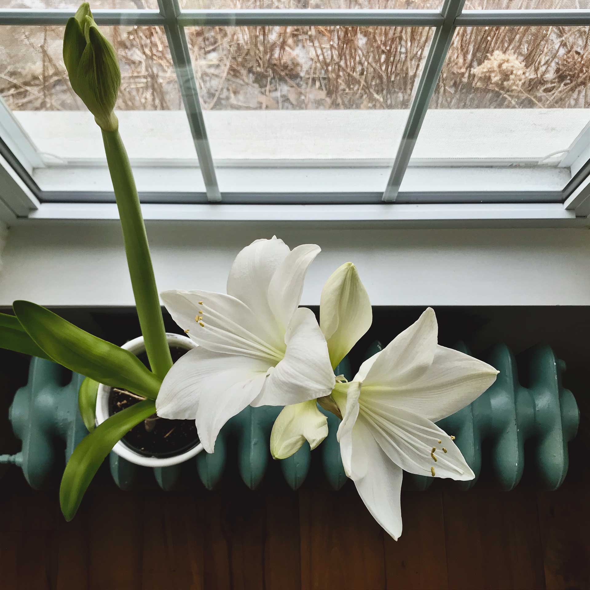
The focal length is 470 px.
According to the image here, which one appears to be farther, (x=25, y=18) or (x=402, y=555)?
(x=402, y=555)

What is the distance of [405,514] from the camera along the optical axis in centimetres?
116

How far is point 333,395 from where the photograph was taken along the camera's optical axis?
16.6 inches

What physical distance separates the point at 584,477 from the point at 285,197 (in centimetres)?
106

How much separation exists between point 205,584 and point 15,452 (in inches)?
22.1

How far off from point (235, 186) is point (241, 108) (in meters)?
0.17

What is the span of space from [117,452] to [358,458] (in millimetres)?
492

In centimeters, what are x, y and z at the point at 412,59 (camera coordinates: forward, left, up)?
(66, -16, 33)

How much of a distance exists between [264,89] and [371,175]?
271 millimetres

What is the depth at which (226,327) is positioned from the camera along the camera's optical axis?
17.6 inches

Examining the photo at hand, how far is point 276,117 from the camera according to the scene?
0.76 meters

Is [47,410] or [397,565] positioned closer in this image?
[47,410]

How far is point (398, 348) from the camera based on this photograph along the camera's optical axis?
15.2 inches

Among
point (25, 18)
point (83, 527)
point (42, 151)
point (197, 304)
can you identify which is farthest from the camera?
point (83, 527)

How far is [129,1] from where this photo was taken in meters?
0.59

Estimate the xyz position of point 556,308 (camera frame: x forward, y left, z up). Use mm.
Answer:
(914, -507, -27)

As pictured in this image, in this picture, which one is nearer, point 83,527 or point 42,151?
point 42,151

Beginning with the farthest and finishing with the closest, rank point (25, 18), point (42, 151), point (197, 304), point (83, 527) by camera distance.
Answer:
point (83, 527) > point (42, 151) > point (25, 18) > point (197, 304)

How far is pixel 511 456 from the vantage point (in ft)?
2.89

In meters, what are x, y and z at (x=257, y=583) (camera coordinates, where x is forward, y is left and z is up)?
(1.11, 0.09, -0.68)

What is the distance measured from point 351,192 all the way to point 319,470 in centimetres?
68

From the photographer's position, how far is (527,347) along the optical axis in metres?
1.16

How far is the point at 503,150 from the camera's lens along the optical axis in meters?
0.84
